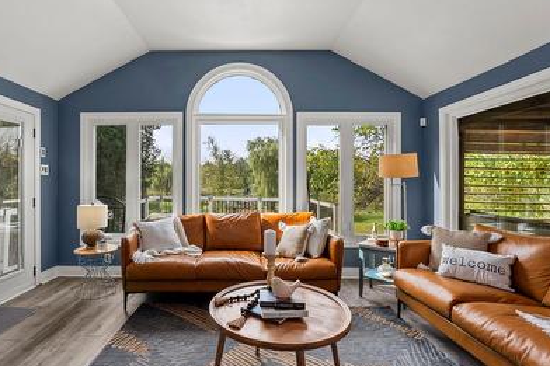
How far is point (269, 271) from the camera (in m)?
2.34
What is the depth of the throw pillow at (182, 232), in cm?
398.8
